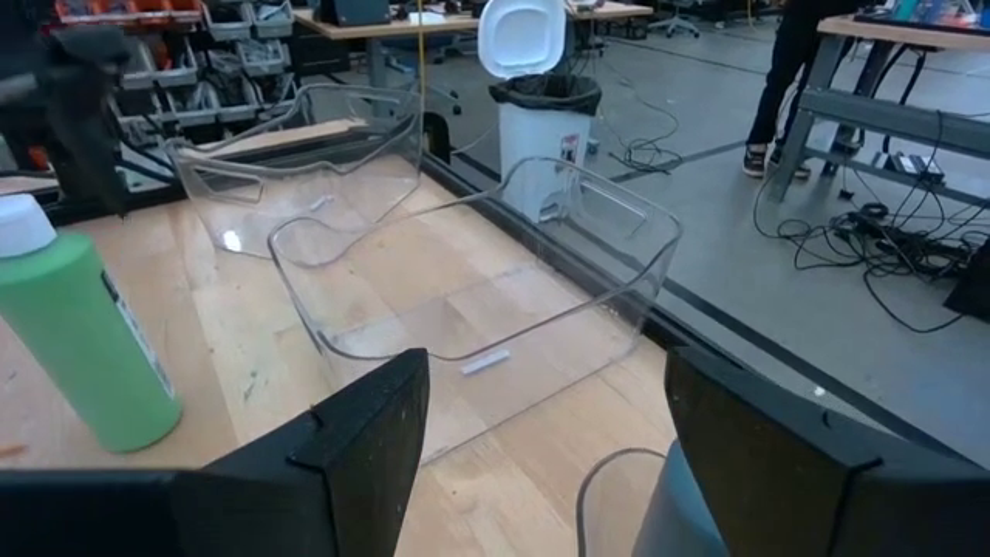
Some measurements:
Assuming x increases rightward, does the white cap at <25, 226> have a larger x-coordinate than the image's centre pixel?
1) no
2) yes
Answer: 1) no
If this photo were flipped vertically, would the green bottle at <64, 308> appear on the right or left side of the gripper?
1) left
2) right
Answer: 1) left
